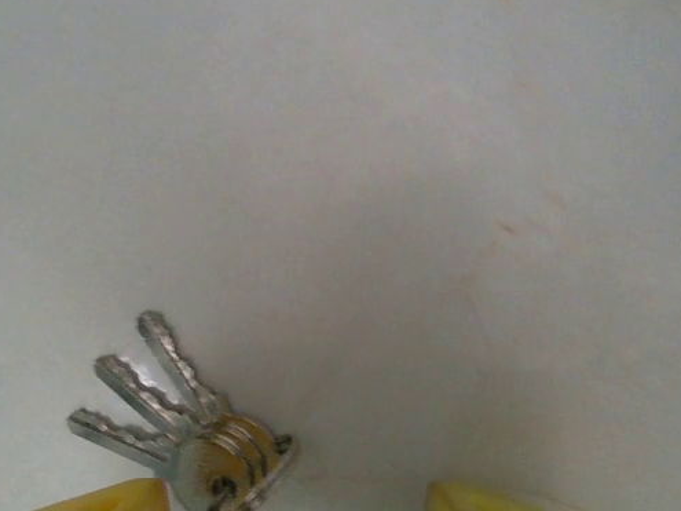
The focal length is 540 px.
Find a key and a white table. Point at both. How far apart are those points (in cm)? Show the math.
Key: pixel (204, 444), depth ≈ 9.8 cm
White table: pixel (405, 148), depth ≈ 8.9 cm
Offset in the image plane ≈ 6.2 cm
Depth offset = 9.8 − 8.9 = 0.9 cm
Total distance = √(offset in the image plane² + depth offset²) = √(6.2² + 0.9²) = 6.3 cm
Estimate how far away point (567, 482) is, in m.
0.092
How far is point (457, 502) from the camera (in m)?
0.081
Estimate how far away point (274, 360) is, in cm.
9.8
